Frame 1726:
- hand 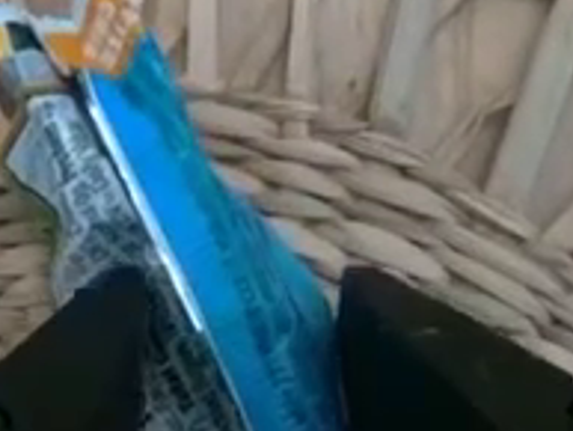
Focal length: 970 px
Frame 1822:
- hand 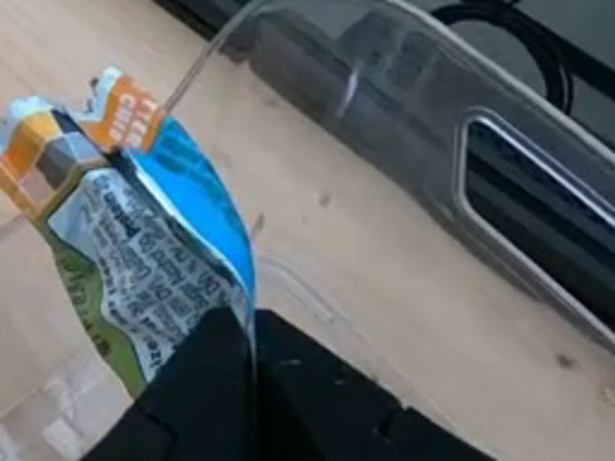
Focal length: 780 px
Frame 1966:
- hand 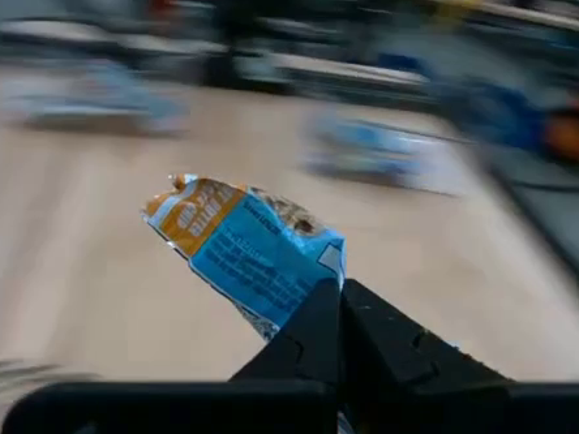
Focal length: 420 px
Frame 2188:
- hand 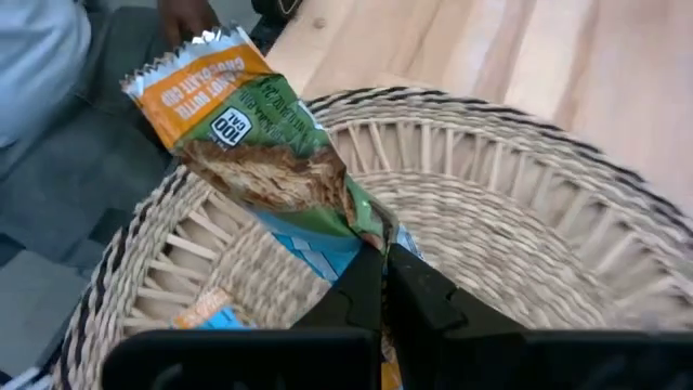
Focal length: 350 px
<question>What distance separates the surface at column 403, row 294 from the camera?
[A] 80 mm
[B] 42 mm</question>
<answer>A</answer>
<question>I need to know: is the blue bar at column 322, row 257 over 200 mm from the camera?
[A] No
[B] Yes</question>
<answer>A</answer>
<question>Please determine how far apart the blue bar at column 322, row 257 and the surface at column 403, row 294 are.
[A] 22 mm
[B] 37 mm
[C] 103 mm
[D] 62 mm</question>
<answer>B</answer>
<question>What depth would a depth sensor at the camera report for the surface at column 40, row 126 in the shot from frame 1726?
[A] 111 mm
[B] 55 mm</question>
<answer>A</answer>
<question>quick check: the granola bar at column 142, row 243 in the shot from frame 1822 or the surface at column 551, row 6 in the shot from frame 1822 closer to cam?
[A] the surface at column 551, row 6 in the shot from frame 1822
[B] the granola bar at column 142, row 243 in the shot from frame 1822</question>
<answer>B</answer>
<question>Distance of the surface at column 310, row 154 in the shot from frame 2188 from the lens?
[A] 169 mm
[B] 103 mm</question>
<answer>B</answer>
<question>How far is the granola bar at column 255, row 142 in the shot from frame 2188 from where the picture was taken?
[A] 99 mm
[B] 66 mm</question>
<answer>A</answer>
